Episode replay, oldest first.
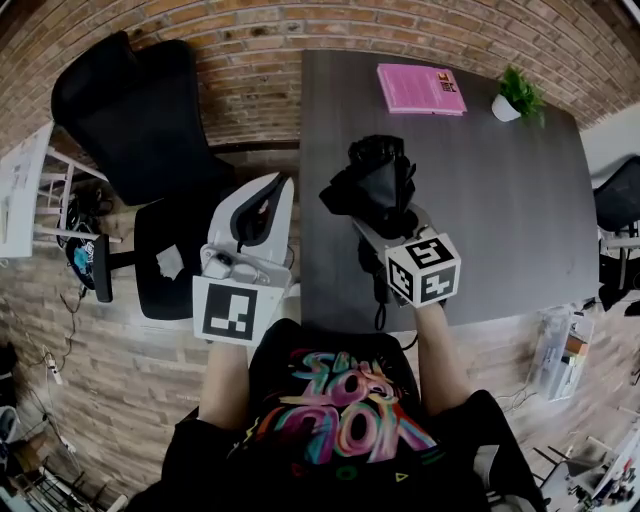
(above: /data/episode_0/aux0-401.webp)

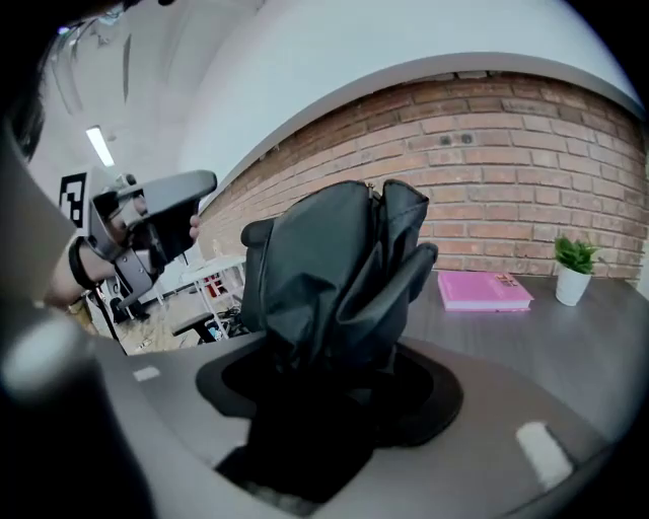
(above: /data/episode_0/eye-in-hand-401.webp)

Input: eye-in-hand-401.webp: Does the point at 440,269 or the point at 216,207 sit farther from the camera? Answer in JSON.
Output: {"result": "point at 216,207"}
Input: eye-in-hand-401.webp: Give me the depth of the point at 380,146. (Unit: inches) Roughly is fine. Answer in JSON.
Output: {"result_in": 18}
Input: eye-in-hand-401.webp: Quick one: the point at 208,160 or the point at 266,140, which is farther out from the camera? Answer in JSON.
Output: {"result": "point at 208,160"}
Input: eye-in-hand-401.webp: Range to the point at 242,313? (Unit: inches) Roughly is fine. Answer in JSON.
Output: {"result_in": 33}
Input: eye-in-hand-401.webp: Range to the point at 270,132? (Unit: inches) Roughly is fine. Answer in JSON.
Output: {"result_in": 22}
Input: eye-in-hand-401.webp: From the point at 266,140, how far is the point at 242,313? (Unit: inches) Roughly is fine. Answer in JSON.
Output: {"result_in": 38}
